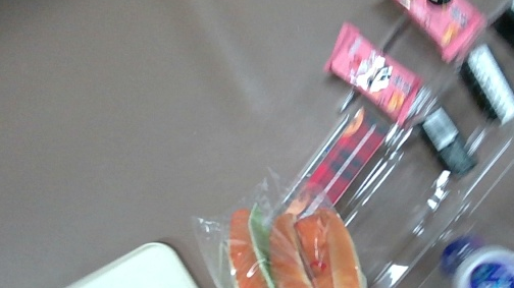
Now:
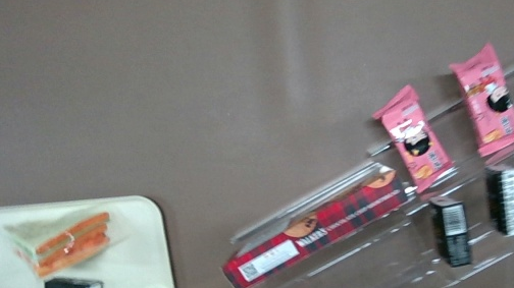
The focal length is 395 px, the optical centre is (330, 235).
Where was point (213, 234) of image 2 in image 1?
hidden
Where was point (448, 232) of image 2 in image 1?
[439, 145]
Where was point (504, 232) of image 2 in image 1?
[497, 121]
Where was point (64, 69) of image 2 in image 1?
[40, 157]
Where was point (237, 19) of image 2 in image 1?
[165, 42]
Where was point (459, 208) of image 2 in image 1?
[438, 113]
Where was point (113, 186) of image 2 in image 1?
[123, 244]
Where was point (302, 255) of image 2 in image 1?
hidden
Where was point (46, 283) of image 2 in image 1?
out of view
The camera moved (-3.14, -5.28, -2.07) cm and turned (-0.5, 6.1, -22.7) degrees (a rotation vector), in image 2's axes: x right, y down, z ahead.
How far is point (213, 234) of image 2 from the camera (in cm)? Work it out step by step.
Same point in image 1: hidden, so can't triangulate
Depth ≈ 58.0 cm
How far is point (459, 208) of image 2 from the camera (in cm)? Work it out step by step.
Same point in image 1: (438, 113)
Lens distortion: small
With the camera's turn undone = (438, 113) rotated by (0.5, -6.1, 22.7) degrees = (433, 155)
Disparity in y = 155 − 208 = -53 px
Pixels from centre = 155 − 235 = -80 px
Depth = (focal length × move down − pixels from centre × move ahead) / disparity = (395 × (-5.28) − (-80) × (-2.07)) / (-53) = (-2085.6 − 165.6) / (-53) = -2251.2 / (-53) = 42.5 cm
